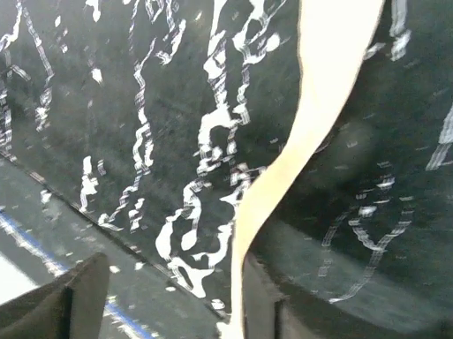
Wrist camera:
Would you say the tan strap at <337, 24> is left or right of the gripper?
right
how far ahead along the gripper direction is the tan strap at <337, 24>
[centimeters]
4.5
